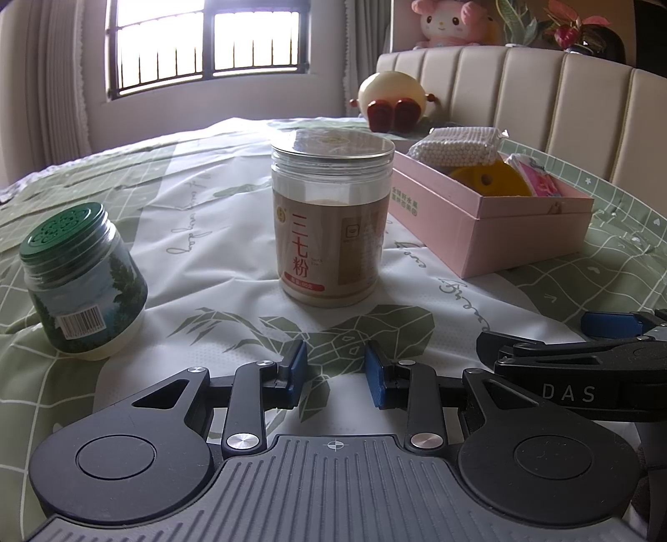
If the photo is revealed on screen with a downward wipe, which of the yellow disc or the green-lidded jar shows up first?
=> the yellow disc
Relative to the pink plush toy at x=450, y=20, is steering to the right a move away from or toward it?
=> toward
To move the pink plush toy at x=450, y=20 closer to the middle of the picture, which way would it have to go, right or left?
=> left
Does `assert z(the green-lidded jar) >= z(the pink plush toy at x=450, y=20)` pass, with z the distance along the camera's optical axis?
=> no
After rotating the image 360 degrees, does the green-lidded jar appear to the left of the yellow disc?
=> yes
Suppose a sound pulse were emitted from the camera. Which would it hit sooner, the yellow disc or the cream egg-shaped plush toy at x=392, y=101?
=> the yellow disc
